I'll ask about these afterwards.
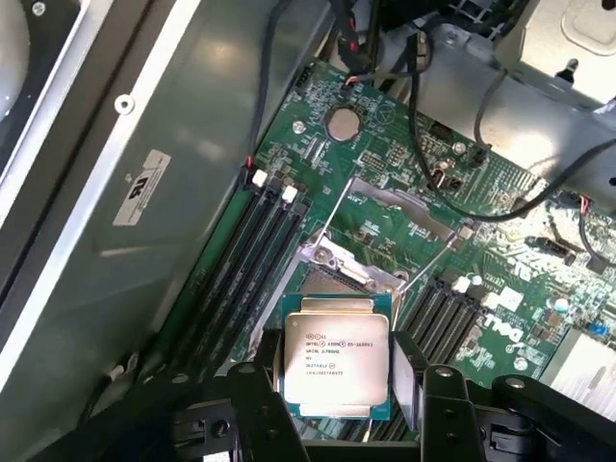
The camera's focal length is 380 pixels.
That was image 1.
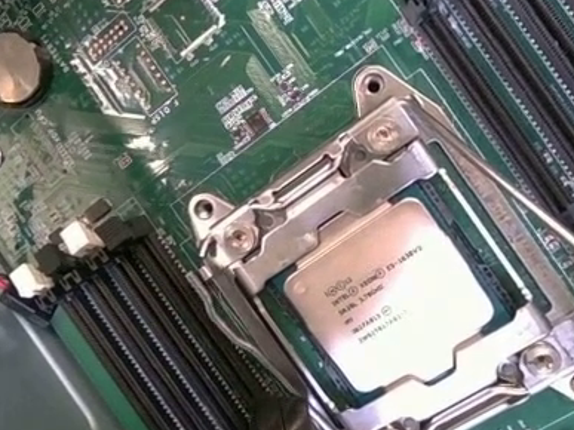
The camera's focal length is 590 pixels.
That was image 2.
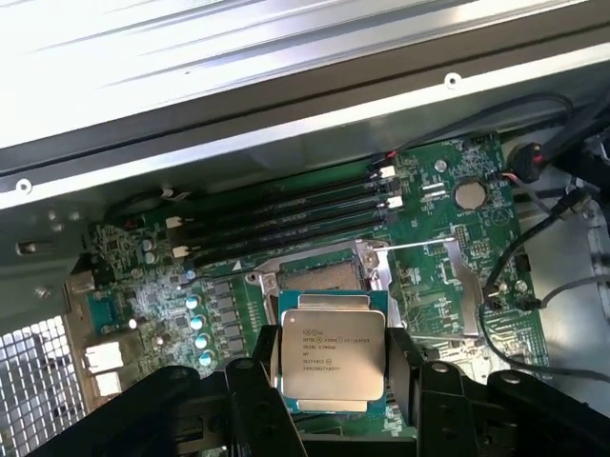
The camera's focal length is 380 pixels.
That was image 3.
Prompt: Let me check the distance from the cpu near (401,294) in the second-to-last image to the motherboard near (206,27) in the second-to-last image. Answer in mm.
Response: Approximately 88 mm

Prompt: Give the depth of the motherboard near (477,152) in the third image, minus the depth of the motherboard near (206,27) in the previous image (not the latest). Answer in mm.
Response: 100 mm

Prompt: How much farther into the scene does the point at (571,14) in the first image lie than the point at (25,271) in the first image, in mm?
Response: Approximately 57 mm

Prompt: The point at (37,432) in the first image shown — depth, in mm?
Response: Approximately 152 mm

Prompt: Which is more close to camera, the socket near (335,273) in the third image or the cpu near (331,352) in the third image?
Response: The cpu

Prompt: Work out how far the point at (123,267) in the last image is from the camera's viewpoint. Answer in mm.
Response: Approximately 273 mm

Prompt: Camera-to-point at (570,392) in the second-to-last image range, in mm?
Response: Approximately 154 mm

